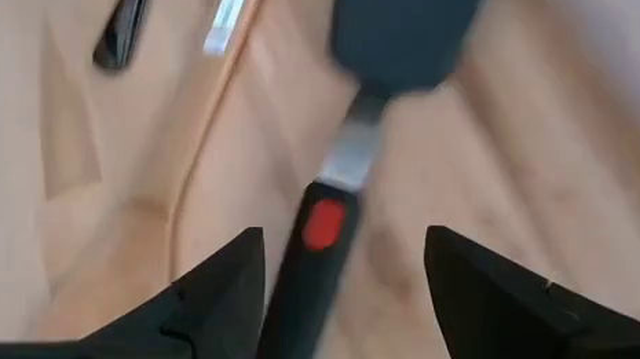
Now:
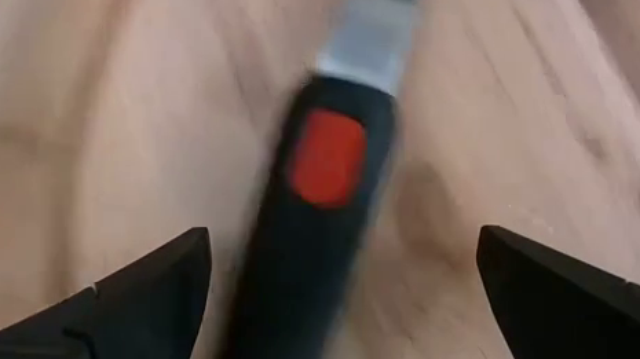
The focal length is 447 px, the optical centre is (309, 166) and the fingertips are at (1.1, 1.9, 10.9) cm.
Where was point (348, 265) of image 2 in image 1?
[337, 283]
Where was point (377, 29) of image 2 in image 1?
[354, 152]
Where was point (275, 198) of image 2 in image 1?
[293, 252]
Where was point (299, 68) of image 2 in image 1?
[312, 170]
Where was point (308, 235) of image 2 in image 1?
[314, 266]
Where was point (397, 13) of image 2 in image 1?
[366, 144]
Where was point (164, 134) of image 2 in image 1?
[232, 207]
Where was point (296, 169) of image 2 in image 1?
[307, 232]
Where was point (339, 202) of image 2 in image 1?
[330, 249]
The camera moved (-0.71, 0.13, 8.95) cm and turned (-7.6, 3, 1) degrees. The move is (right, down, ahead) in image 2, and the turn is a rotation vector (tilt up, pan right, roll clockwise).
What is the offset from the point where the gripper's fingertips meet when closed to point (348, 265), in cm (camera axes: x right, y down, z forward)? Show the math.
In image 1: (337, 283)
Lens distortion: small
With the camera's turn undone = (337, 283) rotated by (7.6, -3, -1) degrees = (315, 221)
Shift in y = 221 - 265 = -44 px
Pixels from centre = 221 - 166 = 55 px
Depth = (focal length · move down - pixels from centre · move ahead) / shift = (447 · 0.13 - 55 · 8.95) / (-44) = (58.11 - 492.25) / (-44) = -434.14 / (-44) = 9.9 cm
Right of the camera = (x - centre x) · depth / focal length = (348 - 309) · 9.9 / 447 = 0.9 cm
Down from the camera = (y - centre y) · depth / focal length = (265 - 166) · 9.9 / 447 = 2.2 cm
From the fingertips = (right, down, depth) - fingertips = (0.9, 2.2, 9.9) - (1.1, 1.9, 10.9) = (-0.2, 0.3, -1.0) cm
Would the fingertips close on that exact spot? yes
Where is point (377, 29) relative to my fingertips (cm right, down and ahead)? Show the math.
In image 1: (354, 152)
Lens distortion: small
With the camera's turn undone = (354, 152) rotated by (7.6, -3, -1) degrees = (330, 92)
Shift in y = 92 - 29 = 63 px
Pixels from centre = 92 - 166 = -74 px
Depth = (focal length · move down - pixels from centre · move ahead) / shift = (447 · 0.13 - (-74) · 8.95) / 63 = (58.11 - (-662.3)) / 63 = 720.41 / 63 = 11.4 cm
Right of the camera = (x - centre x) · depth / focal length = (377 - 309) · 11.4 / 447 = 1.7 cm
Down from the camera = (y - centre y) · depth / focal length = (29 - 166) · 11.4 / 447 = -3.5 cm
From the fingertips = (right, down, depth) - fingertips = (1.7, -3.5, 11.4) - (1.1, 1.9, 10.9) = (0.6, -5.4, 0.5) cm
Would the fingertips close on that exact spot? no
